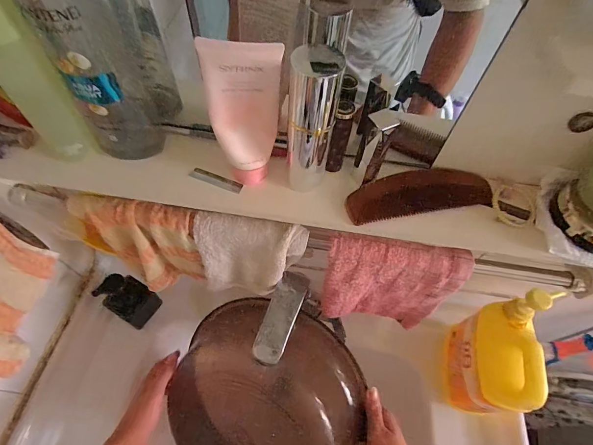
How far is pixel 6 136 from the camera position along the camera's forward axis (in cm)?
36.0

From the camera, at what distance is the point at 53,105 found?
310 millimetres

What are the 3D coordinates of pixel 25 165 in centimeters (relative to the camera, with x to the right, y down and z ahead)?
(-32.5, -6.8, 40.9)

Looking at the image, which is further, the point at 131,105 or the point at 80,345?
the point at 80,345

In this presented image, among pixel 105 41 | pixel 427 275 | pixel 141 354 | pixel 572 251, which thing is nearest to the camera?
pixel 105 41

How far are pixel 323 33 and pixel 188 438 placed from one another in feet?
1.918

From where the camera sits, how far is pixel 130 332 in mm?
645

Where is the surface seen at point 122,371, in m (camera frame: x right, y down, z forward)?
(-0.323, 0.276, 0.634)

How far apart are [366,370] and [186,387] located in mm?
399

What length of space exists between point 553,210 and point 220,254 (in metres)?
0.373

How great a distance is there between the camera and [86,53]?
268 mm

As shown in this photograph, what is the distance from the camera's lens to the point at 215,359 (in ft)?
1.850

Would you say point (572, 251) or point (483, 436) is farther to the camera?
point (483, 436)

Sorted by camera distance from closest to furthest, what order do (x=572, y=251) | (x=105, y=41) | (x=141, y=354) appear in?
(x=105, y=41), (x=572, y=251), (x=141, y=354)

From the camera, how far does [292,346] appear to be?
1.847 ft

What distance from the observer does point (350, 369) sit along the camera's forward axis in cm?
50.7

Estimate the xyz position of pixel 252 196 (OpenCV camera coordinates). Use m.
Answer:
(-0.047, -0.027, 0.363)

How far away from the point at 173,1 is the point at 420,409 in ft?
3.255

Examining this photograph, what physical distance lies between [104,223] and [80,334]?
0.292m

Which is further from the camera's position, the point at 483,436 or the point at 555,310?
the point at 555,310

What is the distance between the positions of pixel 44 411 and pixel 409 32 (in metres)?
1.048

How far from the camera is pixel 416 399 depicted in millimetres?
631

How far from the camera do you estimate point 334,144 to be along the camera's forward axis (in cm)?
33.6
